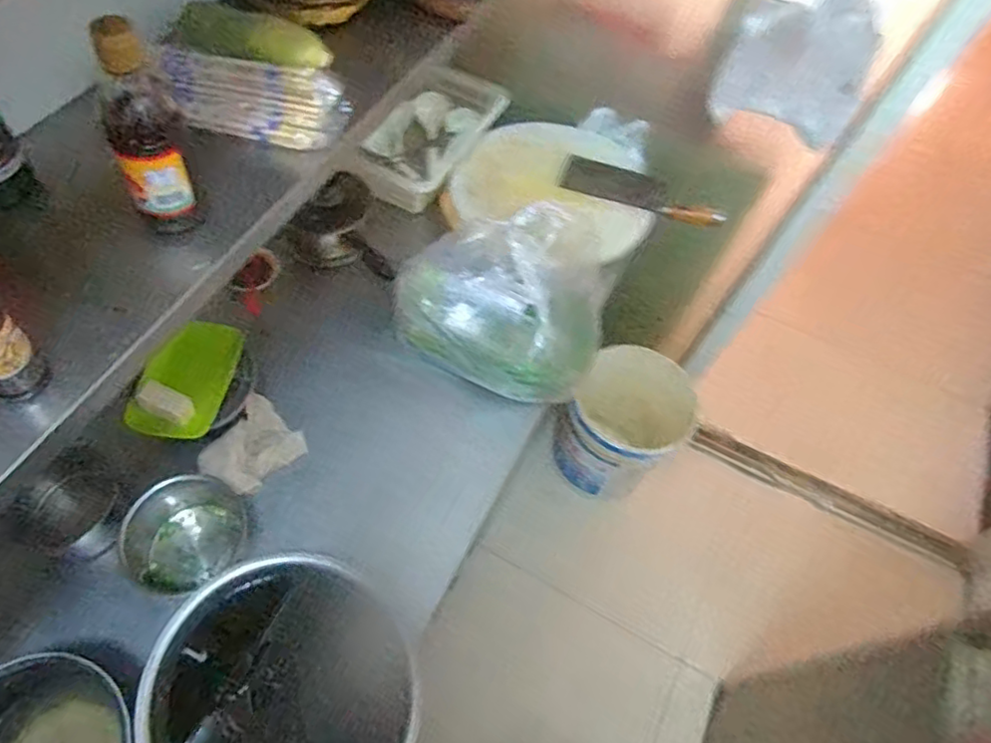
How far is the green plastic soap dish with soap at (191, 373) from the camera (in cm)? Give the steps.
Edge pixels: (213, 321), (160, 438)
True span ≈ 17.1 cm
Span in pixels = √((213 - 160)² + (438 - 321)²) = 128 px
Focal length ≈ 630 px
Depth = focal length × true span / span in pixels = 630 × 17.1 / 128 = 84.2 cm
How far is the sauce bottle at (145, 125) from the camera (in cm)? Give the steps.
Edge pixels: (100, 16), (184, 233)
True span ≈ 20.5 cm
Span in pixels = √((184 - 100)² + (233 - 16)²) = 233 px
Depth = focal length × true span / span in pixels = 630 × 20.5 / 233 = 55.4 cm
